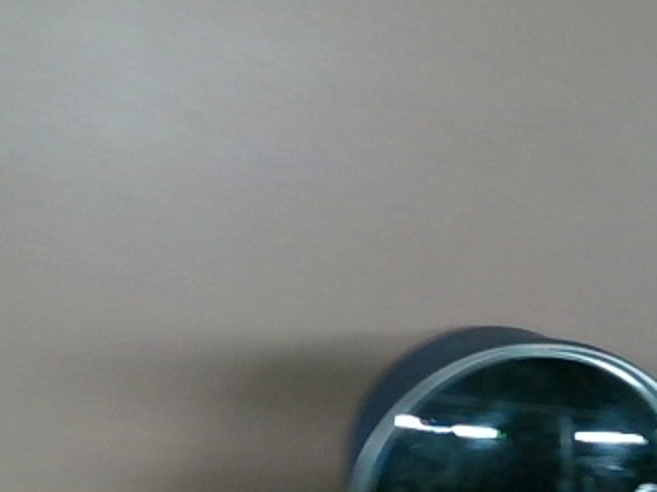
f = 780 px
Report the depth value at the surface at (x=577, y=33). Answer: 42.5 centimetres
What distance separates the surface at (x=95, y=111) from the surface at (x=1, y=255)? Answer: 9.1 centimetres
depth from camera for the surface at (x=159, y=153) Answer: 40.8 centimetres
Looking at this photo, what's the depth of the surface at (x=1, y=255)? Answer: 40.3 centimetres
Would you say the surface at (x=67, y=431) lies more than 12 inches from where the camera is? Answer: yes
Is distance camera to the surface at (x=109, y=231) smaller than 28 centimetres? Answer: no
